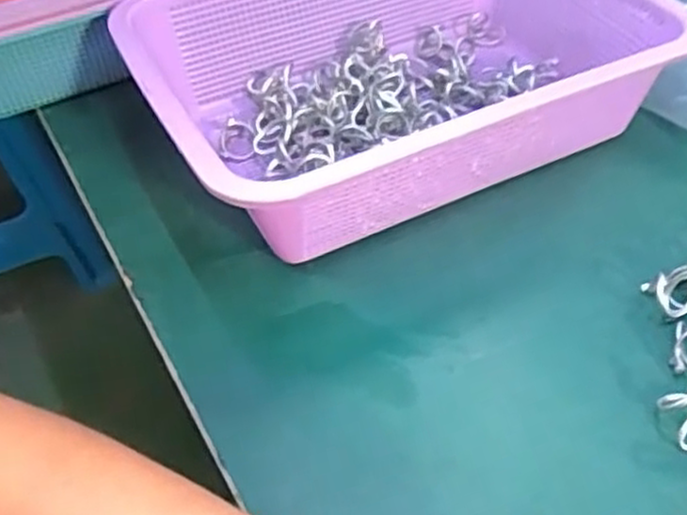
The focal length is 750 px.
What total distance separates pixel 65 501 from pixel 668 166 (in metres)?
0.383

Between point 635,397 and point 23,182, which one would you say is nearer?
point 635,397

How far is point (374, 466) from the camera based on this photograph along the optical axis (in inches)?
13.19

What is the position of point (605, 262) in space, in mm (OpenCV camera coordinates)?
(145, 3, 404)

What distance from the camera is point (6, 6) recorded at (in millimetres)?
448

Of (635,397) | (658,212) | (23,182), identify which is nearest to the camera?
(635,397)

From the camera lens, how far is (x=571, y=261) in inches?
16.03

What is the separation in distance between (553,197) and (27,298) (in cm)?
136.7

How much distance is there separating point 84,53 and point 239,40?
0.328 feet

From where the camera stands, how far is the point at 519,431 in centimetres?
33.9

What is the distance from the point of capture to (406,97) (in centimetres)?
50.1

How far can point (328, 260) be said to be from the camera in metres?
0.417

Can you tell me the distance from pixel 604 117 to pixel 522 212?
0.250 feet

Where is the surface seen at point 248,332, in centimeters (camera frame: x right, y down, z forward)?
(-4.8, 3.9, 39.0)

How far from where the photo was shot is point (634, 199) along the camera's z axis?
0.437m

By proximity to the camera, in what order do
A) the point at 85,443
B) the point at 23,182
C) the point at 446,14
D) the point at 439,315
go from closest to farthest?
the point at 85,443 < the point at 439,315 < the point at 446,14 < the point at 23,182

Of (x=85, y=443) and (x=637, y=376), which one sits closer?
(x=85, y=443)

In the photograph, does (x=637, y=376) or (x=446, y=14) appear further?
(x=446, y=14)

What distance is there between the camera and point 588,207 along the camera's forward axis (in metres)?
0.436

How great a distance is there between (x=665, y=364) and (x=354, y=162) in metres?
0.180

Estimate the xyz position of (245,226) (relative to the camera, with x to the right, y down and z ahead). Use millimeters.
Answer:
(-56, -18, 435)

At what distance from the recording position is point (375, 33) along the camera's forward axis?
51.8 centimetres
